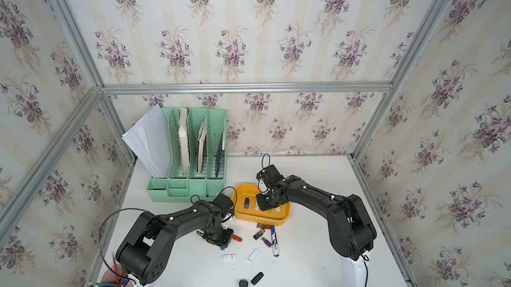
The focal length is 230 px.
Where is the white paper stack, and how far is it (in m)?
(148, 138), 0.965 m
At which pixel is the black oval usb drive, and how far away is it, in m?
(257, 277), 0.835 m
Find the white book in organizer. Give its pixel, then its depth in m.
(185, 157), 1.044 m
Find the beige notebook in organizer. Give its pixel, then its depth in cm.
(202, 132), 102.7 cm
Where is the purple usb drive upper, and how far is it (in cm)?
(265, 241), 92.7 cm
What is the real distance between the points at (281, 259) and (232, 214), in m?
0.25
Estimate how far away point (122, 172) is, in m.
1.20
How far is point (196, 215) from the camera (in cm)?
62.4
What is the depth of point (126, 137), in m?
0.89
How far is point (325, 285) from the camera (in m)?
0.83
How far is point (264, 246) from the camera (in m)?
0.92
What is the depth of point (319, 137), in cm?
120.8
